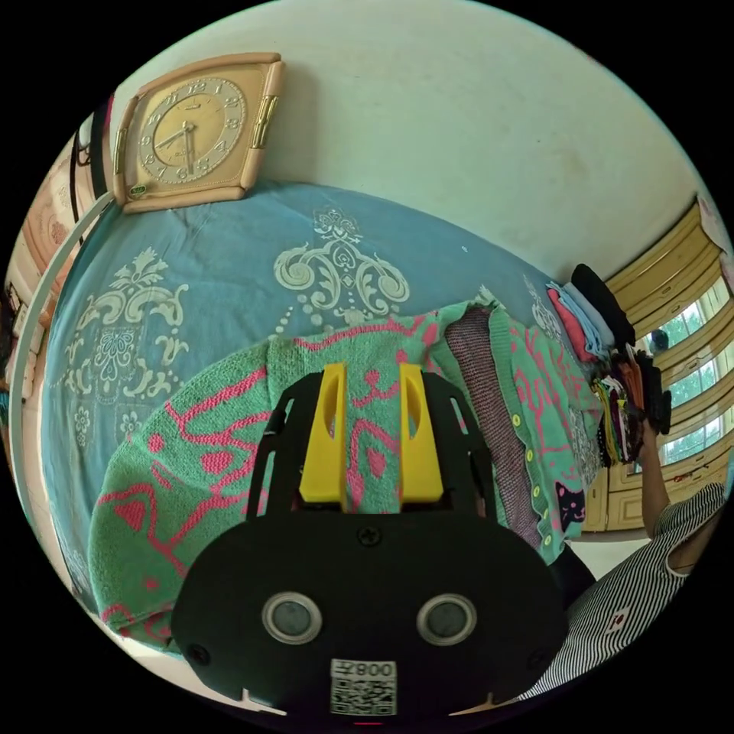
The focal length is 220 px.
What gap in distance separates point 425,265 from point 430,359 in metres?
0.258

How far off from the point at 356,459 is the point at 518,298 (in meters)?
0.738

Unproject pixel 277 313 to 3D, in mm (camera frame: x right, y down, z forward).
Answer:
(-137, -90, 300)

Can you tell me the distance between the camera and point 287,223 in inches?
14.19

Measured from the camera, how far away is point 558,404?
0.432 metres

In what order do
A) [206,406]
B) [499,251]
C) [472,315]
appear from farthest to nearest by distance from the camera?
[499,251] > [472,315] > [206,406]

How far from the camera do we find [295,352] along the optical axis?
24.9 cm

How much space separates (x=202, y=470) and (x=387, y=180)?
0.764 metres

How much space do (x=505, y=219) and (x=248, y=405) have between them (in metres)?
0.997

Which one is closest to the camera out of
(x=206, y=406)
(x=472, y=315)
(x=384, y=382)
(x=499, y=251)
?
(x=206, y=406)

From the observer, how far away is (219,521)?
174mm

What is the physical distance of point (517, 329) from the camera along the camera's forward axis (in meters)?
0.441

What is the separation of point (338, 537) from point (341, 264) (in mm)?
411

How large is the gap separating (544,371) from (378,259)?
501 millimetres

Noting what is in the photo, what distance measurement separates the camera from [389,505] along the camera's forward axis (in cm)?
23.1

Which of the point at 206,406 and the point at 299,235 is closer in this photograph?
the point at 206,406

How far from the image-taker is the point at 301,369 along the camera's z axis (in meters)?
0.248

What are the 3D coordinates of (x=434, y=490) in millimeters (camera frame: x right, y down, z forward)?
(22, 39, 63)

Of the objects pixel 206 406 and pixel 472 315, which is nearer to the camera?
pixel 206 406

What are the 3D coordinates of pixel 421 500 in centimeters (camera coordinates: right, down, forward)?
(1.7, 4.2, 6.2)

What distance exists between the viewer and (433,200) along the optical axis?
0.544 meters

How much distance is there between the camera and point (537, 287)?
0.743m

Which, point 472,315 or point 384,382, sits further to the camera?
point 472,315
